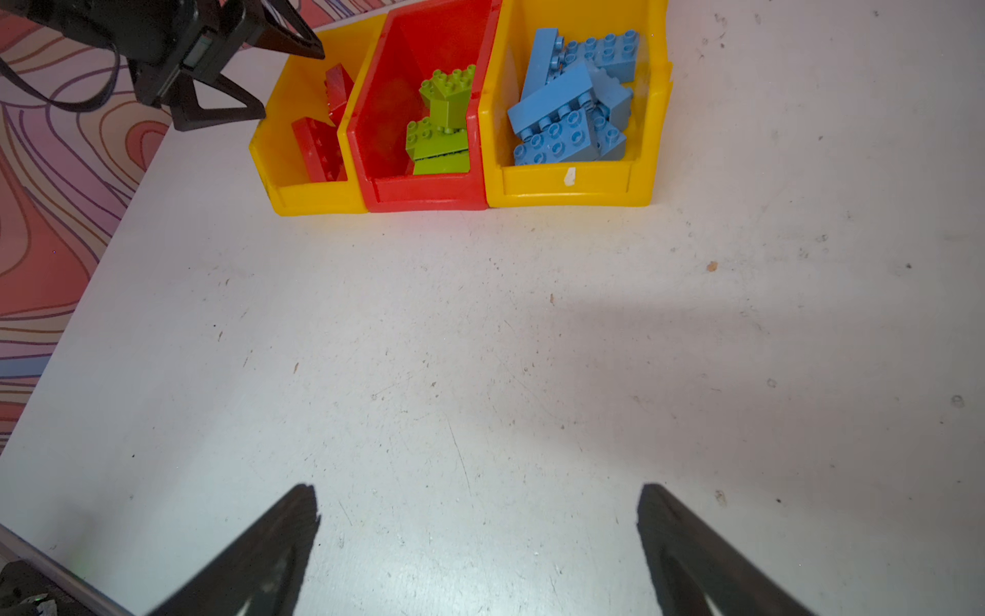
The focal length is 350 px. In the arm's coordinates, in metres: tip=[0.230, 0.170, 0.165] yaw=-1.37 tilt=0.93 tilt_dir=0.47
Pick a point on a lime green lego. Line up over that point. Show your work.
Lime green lego: pixel (453, 163)
Going straight down, the gripper lands at: (550, 479)
Offset right in the picture ≈ -0.055 m
Offset up in the picture ≈ 0.236 m
Picture right, in the arm's axes = (cos(yaw), sin(yaw)) = (cos(-1.37), sin(-1.37)) = (0.199, -0.980)
Picture up, in the arm's axes = (-sin(yaw), cos(yaw)) = (0.980, 0.199)
Move = offset right × picture right + offset up × picture up = -0.055 × (0.199, -0.980) + 0.236 × (0.980, 0.199) = (0.220, 0.101) m
Goal = tip + move = (0.230, 0.170) + (0.220, 0.101) = (0.450, 0.271) m
Length of the move = √(0.220² + 0.101²) = 0.242 m
Lined up before moving (within 0.02 m)? 0.242 ≥ 0.02, so no
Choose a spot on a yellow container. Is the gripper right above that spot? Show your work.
Yellow container: pixel (617, 183)
Going straight down, the gripper lands at: (550, 479)
Offset right in the picture ≈ 0.070 m
Offset up in the picture ≈ 0.178 m
Picture right, in the arm's axes = (cos(yaw), sin(yaw)) = (cos(-1.37), sin(-1.37)) = (0.199, -0.980)
Picture up, in the arm's axes = (-sin(yaw), cos(yaw)) = (0.980, 0.199)
Move = offset right × picture right + offset up × picture up = 0.070 × (0.199, -0.980) + 0.178 × (0.980, 0.199) = (0.188, -0.033) m
Goal = tip + move = (0.230, 0.170) + (0.188, -0.033) = (0.418, 0.137) m
Length of the move = √(0.188² + (-0.033)²) = 0.191 m
Lined up (within 0.02 m)? 0.191 ≥ 0.02, so no
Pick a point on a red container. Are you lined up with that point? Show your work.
Red container: pixel (439, 33)
Going straight down, the gripper lands at: (550, 479)
Offset right in the picture ≈ -0.061 m
Offset up in the picture ≈ 0.372 m
Picture right, in the arm's axes = (cos(yaw), sin(yaw)) = (cos(-1.37), sin(-1.37)) = (0.199, -0.980)
Picture up, in the arm's axes = (-sin(yaw), cos(yaw)) = (0.980, 0.199)
Move = offset right × picture right + offset up × picture up = -0.061 × (0.199, -0.980) + 0.372 × (0.980, 0.199) = (0.352, 0.134) m
Goal = tip + move = (0.230, 0.170) + (0.352, 0.134) = (0.582, 0.304) m
Length of the move = √(0.352² + 0.134²) = 0.377 m
Lined up (within 0.02 m)? 0.377 ≥ 0.02, so no
